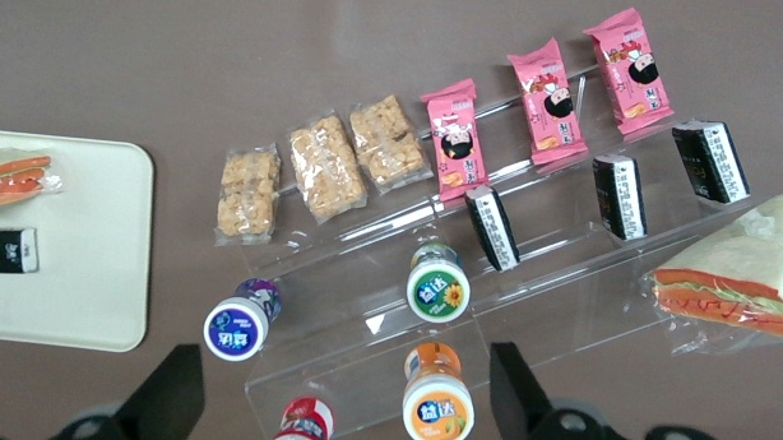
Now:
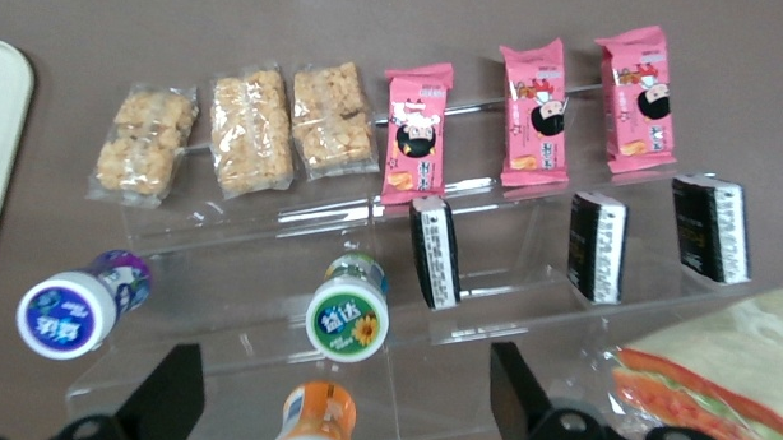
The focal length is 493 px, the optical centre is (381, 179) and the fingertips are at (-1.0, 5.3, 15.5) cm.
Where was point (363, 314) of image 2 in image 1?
[449, 283]
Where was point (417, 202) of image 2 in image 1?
[469, 192]
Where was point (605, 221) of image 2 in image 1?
[619, 175]
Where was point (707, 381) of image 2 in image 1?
[719, 278]
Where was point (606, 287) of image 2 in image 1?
[633, 226]
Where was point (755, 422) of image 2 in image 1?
[757, 297]
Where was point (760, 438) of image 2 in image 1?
[763, 307]
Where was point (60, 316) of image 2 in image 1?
[233, 330]
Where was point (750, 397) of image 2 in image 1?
[750, 280]
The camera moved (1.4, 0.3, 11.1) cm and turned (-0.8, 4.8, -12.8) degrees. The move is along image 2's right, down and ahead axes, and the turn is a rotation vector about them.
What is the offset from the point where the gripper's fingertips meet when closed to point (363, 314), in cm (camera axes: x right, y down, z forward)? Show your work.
In image 1: (449, 283)
Lens distortion: small
Without the rotation = (449, 283) rotated by (0.8, -4.8, 12.8) degrees = (384, 283)
Disparity in y = 283 − 314 = -31 px
Pixels from centre = 283 − 179 = 104 px
Depth = (focal length × move down − pixels from centre × move ahead) / disparity = (493 × 0.3 − 104 × 11.1) / (-31) = (147.9 − 1154.4) / (-31) = -1006.5 / (-31) = 32.5 cm
Right of the camera = (x − centre x) × depth / focal length = (363 − 381) × 32.5 / 493 = -1.2 cm
Down from the camera = (y − centre y) × depth / focal length = (314 − 179) × 32.5 / 493 = 8.9 cm
Offset = (right, down, depth) − fingertips = (-1.2, 8.9, 32.5) − (-1.0, 5.3, 15.5) = (-0.2, 3.6, 17.0) cm
Between the fingers? no
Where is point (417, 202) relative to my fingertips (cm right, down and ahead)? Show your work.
In image 1: (469, 192)
Lens distortion: small
Without the rotation = (469, 192) rotated by (0.8, -4.8, 12.8) degrees = (423, 199)
Disparity in x = 423 − 417 = 6 px, too small to triangulate
Depth ≈ 38.0 cm
Right of the camera = (x − centre x) × depth / focal length = (417 − 381) × 38.0 / 493 = 2.8 cm
Down from the camera = (y − centre y) × depth / focal length = (202 − 179) × 38.0 / 493 = 1.8 cm
Offset = (right, down, depth) − fingertips = (2.8, 1.8, 38.0) − (-1.0, 5.3, 15.5) = (3.8, -3.5, 22.5) cm
Between the fingers? no
